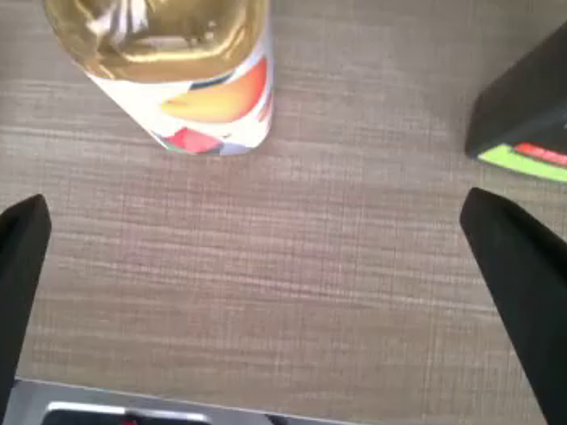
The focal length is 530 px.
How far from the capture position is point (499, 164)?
0.26 meters

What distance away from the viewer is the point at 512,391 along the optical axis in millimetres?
255

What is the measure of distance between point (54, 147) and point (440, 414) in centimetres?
23.5

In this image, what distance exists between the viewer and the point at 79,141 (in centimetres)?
27.1

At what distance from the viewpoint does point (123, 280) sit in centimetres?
26.1

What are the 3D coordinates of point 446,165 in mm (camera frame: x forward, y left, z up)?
(267, -77, 22)

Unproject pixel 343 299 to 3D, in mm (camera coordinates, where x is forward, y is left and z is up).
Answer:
(259, -28, -42)

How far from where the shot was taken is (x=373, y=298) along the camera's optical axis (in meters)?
0.26

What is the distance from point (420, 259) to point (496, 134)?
2.56 inches

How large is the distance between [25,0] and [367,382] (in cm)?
27.3

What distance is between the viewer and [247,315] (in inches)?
10.17

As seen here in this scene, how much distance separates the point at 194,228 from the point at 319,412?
108mm

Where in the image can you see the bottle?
[165,37]

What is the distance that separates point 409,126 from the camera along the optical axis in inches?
10.63

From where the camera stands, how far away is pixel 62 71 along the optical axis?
10.88 inches
